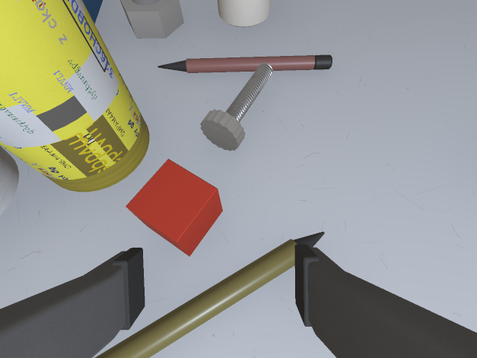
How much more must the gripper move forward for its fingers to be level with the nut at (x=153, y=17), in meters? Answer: about 0.080 m
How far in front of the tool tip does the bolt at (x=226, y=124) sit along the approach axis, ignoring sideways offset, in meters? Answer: about 0.023 m
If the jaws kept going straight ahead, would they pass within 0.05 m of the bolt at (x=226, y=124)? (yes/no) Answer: no
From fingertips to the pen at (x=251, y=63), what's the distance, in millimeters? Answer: about 134 mm
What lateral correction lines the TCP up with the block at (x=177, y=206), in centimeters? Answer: 1.7 cm left
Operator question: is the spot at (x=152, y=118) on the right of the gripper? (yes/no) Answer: no
